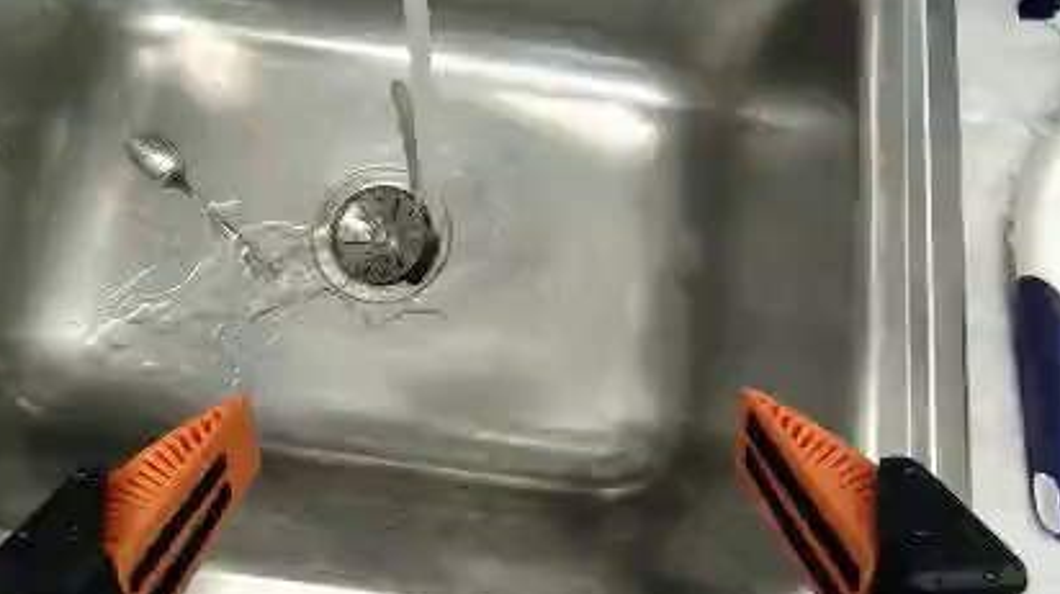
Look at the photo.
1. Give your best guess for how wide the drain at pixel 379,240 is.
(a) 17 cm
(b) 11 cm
b
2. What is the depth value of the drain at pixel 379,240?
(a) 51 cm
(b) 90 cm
a
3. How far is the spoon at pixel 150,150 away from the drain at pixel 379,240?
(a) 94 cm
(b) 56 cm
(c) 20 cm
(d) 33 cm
c
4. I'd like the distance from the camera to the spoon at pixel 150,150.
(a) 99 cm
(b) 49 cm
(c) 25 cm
b
